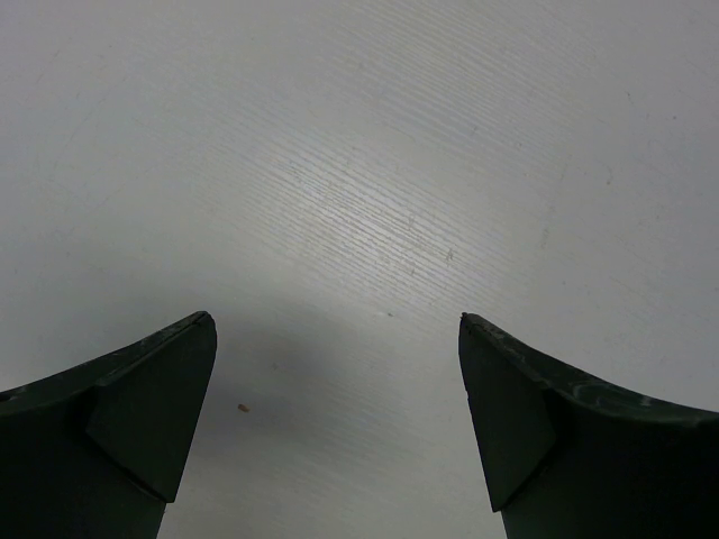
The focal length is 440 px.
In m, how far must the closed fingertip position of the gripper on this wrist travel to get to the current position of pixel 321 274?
0.113

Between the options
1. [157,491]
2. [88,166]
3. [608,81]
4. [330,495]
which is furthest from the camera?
[608,81]

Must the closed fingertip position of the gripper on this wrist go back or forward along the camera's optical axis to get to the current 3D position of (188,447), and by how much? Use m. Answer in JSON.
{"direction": "back", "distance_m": 0.023}

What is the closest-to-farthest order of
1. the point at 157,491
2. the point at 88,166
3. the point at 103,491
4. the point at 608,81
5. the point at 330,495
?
the point at 103,491 → the point at 157,491 → the point at 88,166 → the point at 330,495 → the point at 608,81

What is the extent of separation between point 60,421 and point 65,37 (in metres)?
0.253

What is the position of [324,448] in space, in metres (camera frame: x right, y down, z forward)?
(-0.016, 0.104, 0.261)

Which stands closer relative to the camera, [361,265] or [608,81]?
[361,265]

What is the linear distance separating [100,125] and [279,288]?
13.4 centimetres

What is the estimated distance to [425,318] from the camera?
26.9cm

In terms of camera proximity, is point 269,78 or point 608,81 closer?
point 269,78

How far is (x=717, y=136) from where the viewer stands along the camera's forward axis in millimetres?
299

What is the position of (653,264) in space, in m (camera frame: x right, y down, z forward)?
(0.203, -0.006, 0.292)

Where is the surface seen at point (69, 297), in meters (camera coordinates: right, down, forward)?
(-0.155, 0.013, 0.240)

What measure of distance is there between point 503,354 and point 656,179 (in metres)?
0.264

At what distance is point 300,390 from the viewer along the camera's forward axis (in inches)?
10.19

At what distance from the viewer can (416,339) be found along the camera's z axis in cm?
26.9

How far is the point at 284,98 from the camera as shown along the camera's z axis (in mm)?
256

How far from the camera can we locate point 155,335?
0.118 m

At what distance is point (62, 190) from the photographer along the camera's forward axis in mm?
239

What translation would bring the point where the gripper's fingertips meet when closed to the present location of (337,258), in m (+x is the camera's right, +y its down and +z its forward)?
(-0.003, -0.026, 0.112)

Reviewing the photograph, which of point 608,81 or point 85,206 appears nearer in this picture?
point 85,206

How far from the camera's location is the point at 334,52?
26.0 cm

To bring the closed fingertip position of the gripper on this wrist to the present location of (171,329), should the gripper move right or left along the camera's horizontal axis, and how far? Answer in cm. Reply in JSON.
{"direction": "left", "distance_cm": 4.5}

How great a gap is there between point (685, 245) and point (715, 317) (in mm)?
54

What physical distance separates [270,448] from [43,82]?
0.787 ft

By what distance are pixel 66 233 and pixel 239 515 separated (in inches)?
7.39

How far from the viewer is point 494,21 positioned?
274 millimetres
